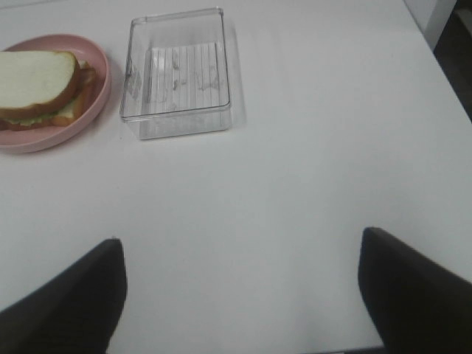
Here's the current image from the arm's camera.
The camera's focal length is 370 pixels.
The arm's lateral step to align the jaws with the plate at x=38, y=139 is 10 in to the left.
